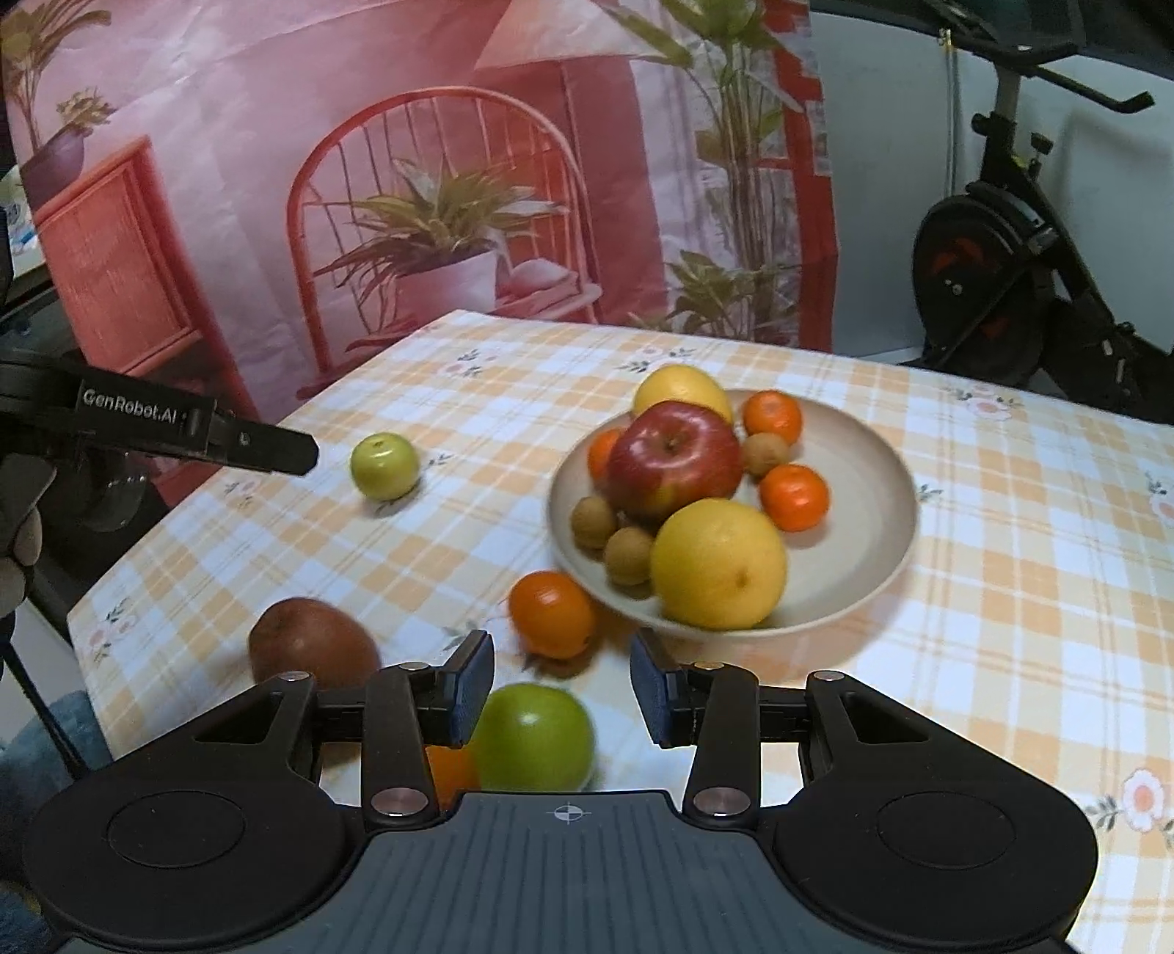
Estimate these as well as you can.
closest to cam between the brown kiwi at (312, 643) and the large green apple at (533, 738)? The large green apple is closest.
Compute the depth of the beige round bowl at (881, 500) in camera coordinates. Give it in millimeters. The beige round bowl at (881, 500) sits about 259mm away.
I'm curious how wide the loose orange mandarin at (552, 613) is. Give it in millimeters. 39mm wide.
